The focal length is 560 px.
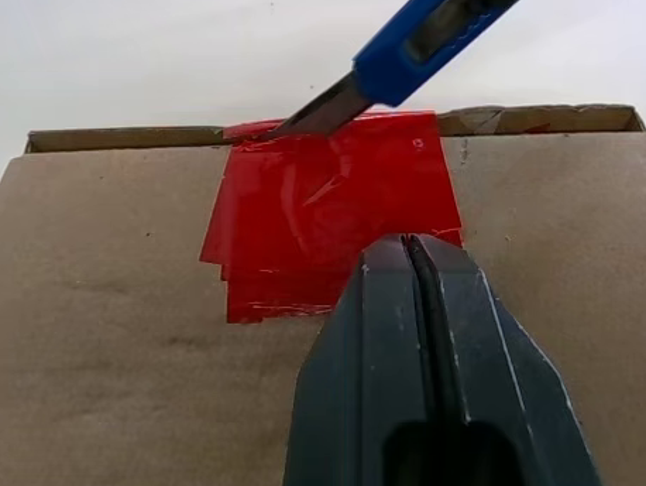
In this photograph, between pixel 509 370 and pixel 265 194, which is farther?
pixel 265 194

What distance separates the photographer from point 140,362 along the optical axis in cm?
9.9

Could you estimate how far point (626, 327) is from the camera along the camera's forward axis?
0.309 ft

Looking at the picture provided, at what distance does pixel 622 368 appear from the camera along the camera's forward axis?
0.09 metres

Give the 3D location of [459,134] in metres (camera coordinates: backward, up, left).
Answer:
(-0.127, 0.025, -0.032)

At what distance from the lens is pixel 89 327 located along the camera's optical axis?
10.4cm

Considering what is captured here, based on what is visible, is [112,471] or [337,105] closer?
[112,471]

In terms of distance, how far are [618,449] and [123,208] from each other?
0.10 metres

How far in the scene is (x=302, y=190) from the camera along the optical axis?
4.64 inches

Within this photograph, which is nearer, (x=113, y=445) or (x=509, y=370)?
(x=509, y=370)

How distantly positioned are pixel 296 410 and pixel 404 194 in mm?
60

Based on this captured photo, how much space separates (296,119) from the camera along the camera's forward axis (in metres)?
0.13

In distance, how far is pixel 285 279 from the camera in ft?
0.34

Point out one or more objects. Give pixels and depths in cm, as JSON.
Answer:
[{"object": "red tape", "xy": [330, 206], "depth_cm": 11.4}]

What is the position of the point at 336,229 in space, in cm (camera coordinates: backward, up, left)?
(-11.1, 0.3, -0.3)

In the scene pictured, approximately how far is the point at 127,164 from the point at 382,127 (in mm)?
58

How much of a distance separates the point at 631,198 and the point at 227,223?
3.29 inches

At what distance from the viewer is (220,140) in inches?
5.51
